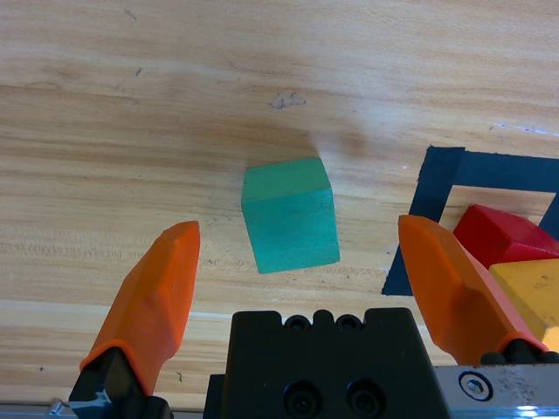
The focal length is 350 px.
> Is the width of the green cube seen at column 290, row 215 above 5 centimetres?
no
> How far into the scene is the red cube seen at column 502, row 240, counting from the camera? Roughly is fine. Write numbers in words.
seventeen centimetres
